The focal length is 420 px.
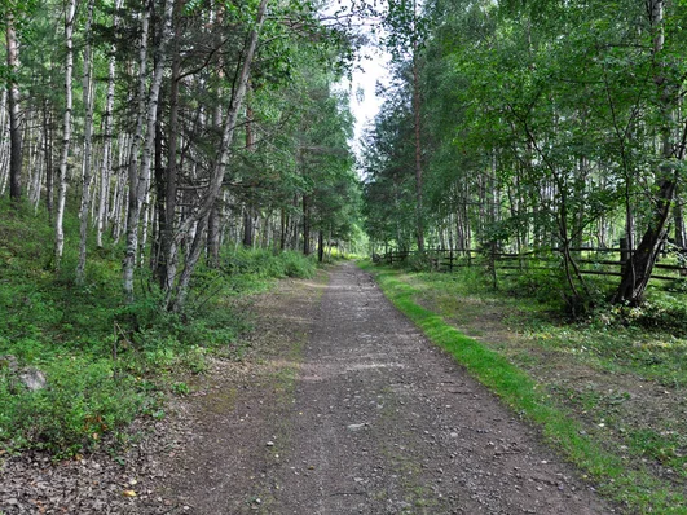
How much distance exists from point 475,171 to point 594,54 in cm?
1343

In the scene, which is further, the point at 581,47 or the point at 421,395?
the point at 581,47

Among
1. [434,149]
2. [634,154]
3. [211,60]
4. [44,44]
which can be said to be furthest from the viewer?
[434,149]

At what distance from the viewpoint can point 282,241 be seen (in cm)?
2963

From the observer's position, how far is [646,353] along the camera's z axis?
23.3 feet

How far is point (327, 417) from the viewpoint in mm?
5299

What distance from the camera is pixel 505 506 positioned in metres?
3.48

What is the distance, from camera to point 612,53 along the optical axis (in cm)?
813

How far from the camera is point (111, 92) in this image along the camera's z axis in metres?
13.4

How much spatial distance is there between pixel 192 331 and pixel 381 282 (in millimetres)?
14185

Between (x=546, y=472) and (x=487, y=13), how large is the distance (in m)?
19.9

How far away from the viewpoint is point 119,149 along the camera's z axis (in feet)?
79.2

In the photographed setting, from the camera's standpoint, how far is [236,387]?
6184 mm

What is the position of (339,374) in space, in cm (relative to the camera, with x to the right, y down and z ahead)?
(-6, 192, 692)

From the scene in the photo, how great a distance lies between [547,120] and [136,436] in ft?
31.2

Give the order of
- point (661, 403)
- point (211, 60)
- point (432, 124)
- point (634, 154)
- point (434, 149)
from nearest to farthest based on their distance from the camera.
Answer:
point (661, 403) → point (634, 154) → point (211, 60) → point (432, 124) → point (434, 149)

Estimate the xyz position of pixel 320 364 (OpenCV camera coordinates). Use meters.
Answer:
(-0.41, 1.89, 7.47)

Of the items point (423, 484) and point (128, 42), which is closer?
point (423, 484)

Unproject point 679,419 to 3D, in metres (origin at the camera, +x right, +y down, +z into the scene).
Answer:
(3.80, 1.83, 4.74)

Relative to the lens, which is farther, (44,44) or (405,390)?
(44,44)

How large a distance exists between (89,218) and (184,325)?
22.4 meters

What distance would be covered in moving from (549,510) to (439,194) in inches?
743

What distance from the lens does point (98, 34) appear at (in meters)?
8.98
